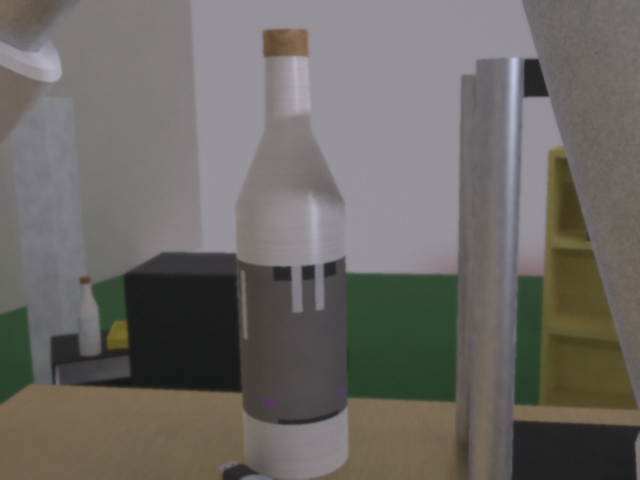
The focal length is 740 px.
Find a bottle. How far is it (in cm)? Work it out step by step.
Pixel: (291, 283)
Opposite edges: (237, 255), (345, 253)
Size in the image = sqrt((345 - 237)**2 + (255 - 253)**2) = 108 px
Physical size ~ 7.3 cm
Distance = focal length * physical size / size in the image = 740 * 7.3 / 108 = 50.0 cm
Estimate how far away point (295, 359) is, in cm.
49.1
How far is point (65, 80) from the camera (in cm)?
455.2
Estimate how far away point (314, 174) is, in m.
0.484
